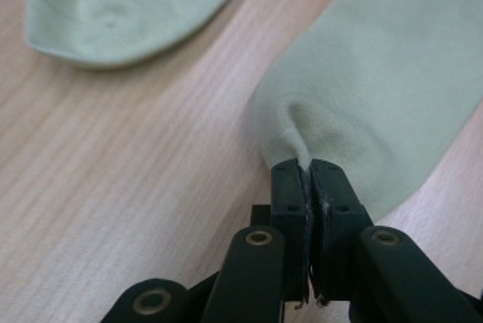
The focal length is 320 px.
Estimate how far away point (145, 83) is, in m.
0.137
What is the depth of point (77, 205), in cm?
12.1
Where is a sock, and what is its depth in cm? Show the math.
Pixel: (99, 33)
Edges: (25, 33), (192, 33)
Size in the image = 192 - 25 = 167 px
Real size ≈ 6.9 cm
Depth = focal length * real size / size in the image = 320 * 6.9 / 167 = 13.2 cm
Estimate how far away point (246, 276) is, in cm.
6.1
